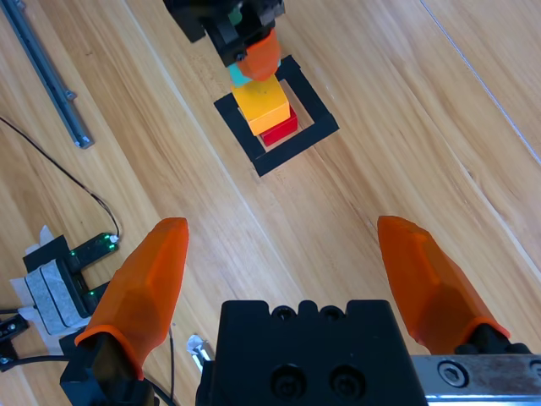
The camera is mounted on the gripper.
At what distance from the camera does the point at (478, 37) appear, in centimetres?
Approx. 35.7 centimetres.

I want the one farther from the camera, the point at (472, 303) or the point at (459, 57).
The point at (459, 57).

From where this photo was taken, how far away is the point at (21, 352), in centimetres?
Approx. 37.3 centimetres.

